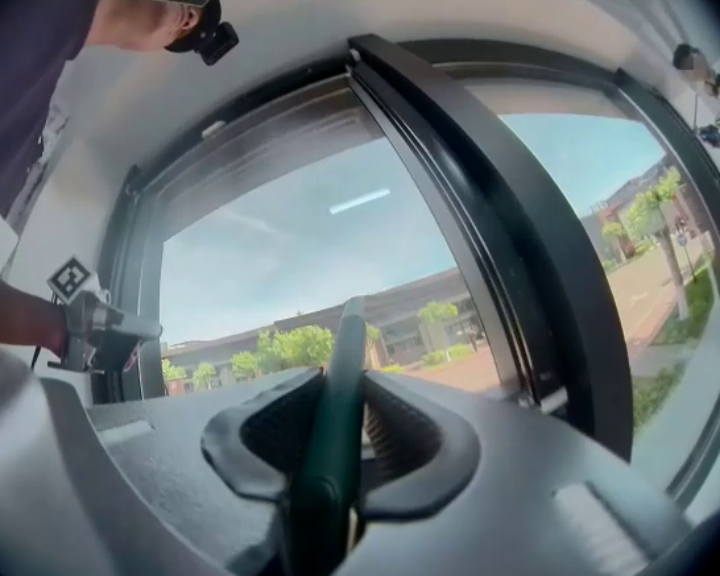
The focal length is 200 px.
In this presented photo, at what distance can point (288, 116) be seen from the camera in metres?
0.453

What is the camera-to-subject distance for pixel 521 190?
6.68 inches

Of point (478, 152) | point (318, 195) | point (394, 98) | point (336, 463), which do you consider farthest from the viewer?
point (318, 195)

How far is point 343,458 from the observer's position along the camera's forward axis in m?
0.072

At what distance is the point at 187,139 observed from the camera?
349 millimetres

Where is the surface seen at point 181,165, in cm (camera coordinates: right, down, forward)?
(-56.7, -39.1, 43.3)

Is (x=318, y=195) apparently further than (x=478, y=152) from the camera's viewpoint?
Yes

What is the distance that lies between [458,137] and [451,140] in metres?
0.012

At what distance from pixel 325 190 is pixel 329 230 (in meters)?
0.099

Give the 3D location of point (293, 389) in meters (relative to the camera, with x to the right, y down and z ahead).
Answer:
(-0.027, 0.043, 0.076)

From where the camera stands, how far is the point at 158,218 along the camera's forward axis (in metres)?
0.475

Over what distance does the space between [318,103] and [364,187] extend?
0.372m

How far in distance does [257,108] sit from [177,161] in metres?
0.289

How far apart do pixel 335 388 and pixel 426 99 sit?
374mm

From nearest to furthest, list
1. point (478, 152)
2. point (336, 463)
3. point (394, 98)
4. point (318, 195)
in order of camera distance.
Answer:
point (336, 463)
point (478, 152)
point (394, 98)
point (318, 195)

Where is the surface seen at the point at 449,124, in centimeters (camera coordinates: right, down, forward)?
(12.5, -21.7, 21.3)

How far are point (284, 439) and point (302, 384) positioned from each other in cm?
2.5

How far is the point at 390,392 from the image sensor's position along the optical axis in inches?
3.11

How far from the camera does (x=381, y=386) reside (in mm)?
85

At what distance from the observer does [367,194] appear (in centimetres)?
35.3

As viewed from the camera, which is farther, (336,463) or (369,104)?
(369,104)

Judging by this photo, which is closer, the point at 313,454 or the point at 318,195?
the point at 313,454

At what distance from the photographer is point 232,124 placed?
1.214 feet
